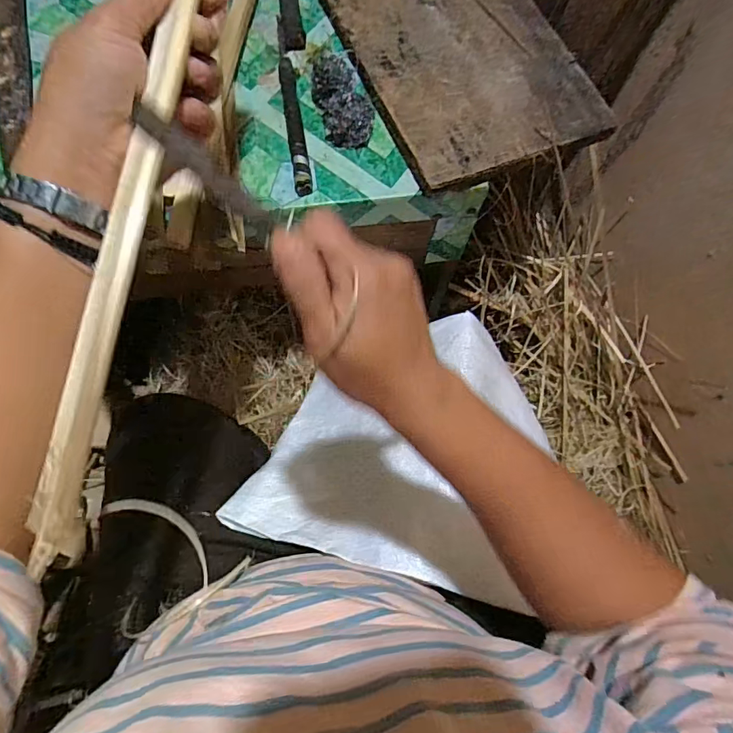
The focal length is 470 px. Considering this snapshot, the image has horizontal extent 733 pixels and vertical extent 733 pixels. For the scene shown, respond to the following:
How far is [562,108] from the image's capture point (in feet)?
1.557

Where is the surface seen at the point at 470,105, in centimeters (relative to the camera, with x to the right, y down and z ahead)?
(10.4, -26.0, 46.7)

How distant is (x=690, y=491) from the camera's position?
696mm

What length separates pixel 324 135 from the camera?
474 millimetres

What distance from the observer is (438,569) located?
42.5 centimetres

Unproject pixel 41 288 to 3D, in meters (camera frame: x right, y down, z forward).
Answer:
(-0.161, -0.039, 0.234)

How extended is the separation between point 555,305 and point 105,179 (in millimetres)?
583

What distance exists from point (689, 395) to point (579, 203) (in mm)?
309

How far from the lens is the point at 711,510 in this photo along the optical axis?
67.1cm

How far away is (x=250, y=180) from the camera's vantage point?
45.1 centimetres

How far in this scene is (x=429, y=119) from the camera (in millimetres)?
461

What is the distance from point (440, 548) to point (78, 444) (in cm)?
32.3

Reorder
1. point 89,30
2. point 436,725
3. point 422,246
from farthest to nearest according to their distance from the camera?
point 422,246 → point 89,30 → point 436,725

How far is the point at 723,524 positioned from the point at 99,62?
2.771 feet

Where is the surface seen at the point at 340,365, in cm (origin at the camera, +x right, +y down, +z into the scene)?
(-1.3, -0.1, 24.0)

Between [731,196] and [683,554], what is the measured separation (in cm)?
53.1

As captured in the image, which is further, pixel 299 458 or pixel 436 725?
pixel 299 458

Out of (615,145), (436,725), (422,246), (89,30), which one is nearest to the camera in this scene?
(436,725)

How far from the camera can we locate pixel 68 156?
0.234 m

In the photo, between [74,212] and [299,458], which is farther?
[299,458]

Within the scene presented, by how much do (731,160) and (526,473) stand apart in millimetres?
464

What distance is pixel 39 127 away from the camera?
231mm

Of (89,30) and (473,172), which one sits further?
(473,172)
